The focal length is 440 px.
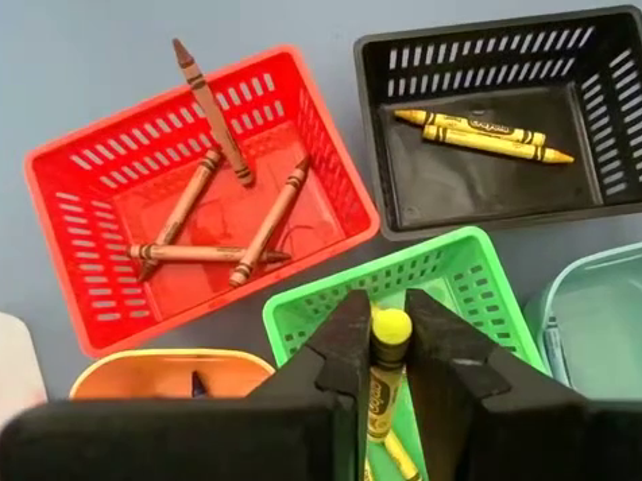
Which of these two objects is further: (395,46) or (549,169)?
(549,169)

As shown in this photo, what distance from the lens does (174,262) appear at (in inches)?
10.52

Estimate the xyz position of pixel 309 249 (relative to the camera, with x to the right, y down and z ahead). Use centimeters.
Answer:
(-0.6, 0.6, 26.3)

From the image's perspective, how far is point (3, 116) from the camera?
29.9 centimetres

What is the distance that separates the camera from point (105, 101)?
29.6 centimetres

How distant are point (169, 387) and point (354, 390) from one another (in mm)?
223

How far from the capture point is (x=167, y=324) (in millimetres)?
205

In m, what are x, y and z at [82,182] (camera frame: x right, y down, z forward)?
(-0.134, -0.033, 0.254)

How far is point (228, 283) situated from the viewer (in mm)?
245

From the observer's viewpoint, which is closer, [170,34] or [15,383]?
[15,383]

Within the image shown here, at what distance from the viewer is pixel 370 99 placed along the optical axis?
0.231 m

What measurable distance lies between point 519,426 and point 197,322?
0.777 ft

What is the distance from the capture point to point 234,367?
246 mm

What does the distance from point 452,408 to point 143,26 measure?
324 mm

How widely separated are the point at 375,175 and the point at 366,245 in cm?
6.1

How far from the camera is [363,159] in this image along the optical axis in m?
0.274

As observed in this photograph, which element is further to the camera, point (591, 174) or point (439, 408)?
point (591, 174)
